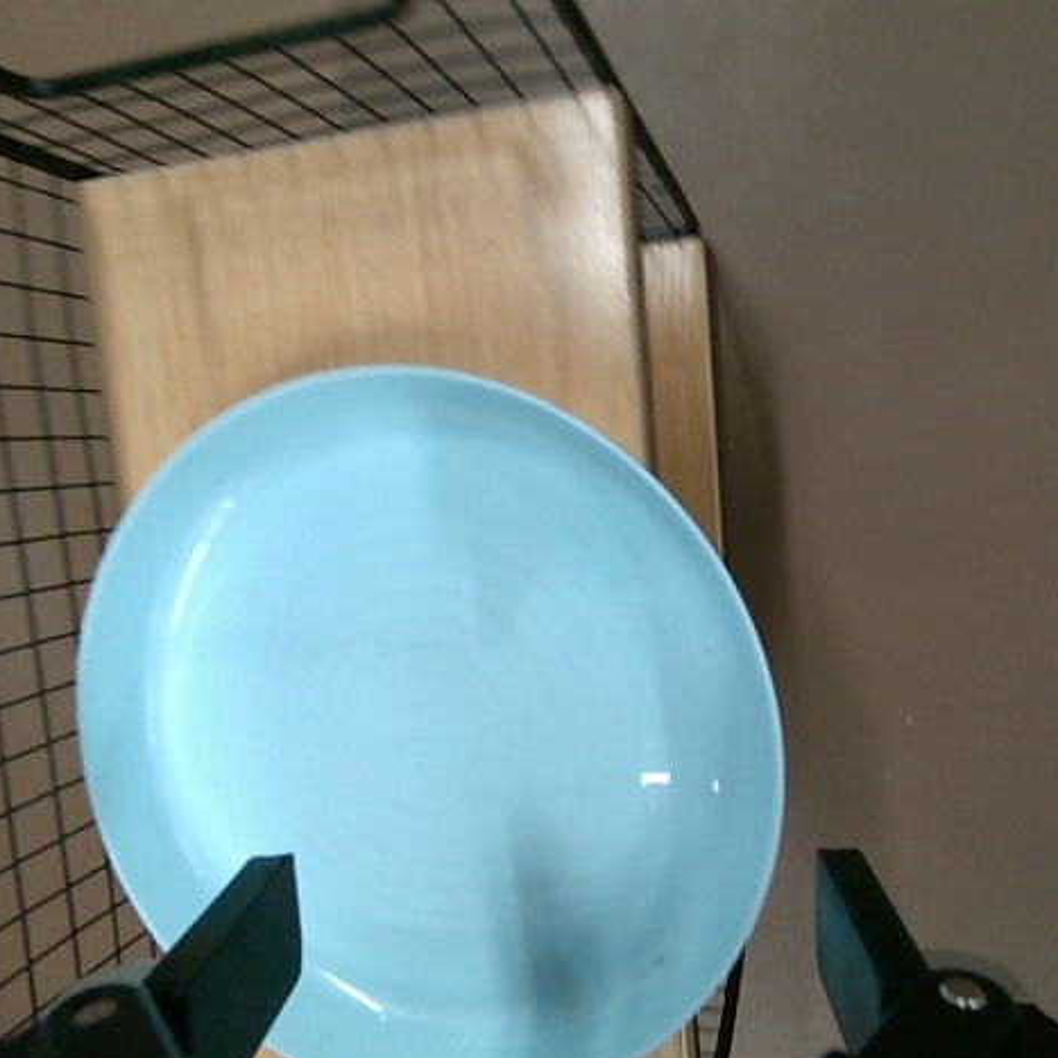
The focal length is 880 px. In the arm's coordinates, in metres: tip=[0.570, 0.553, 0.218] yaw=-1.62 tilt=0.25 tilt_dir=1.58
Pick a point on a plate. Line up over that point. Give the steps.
Plate: at (411, 644)
Spot straight below the gripper: (616, 773)
Offset right in the image: about -0.051 m
Offset up in the image: about 0.029 m
Image right, in the arm's axes = (cos(yaw), sin(yaw)) = (cos(-1.62), sin(-1.62)) = (-0.049, -0.999)
Image up, in the arm's axes = (-sin(yaw), cos(yaw)) = (0.999, -0.049)
Move = offset right * image right + offset up * image up = -0.051 * (-0.049, -0.999) + 0.029 * (0.999, -0.049) = (0.031, 0.050) m
Target = tip + move = (0.570, 0.553) + (0.031, 0.050) = (0.601, 0.603) m
Distance to move = sqrt(0.031^2 + 0.050^2) = 0.059 m
Lined up already (within 0.02 m)? 0.059 >= 0.02, so no
